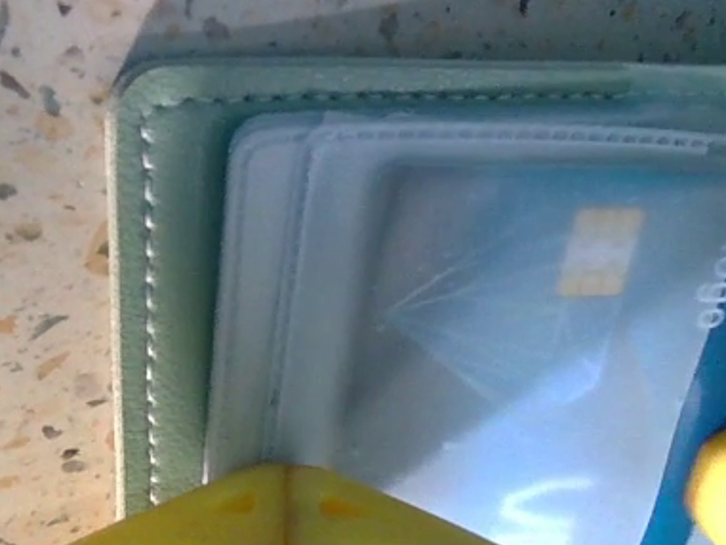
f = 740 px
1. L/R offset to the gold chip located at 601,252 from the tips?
4 cm right.
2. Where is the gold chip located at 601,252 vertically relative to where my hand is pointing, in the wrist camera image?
3 cm up.
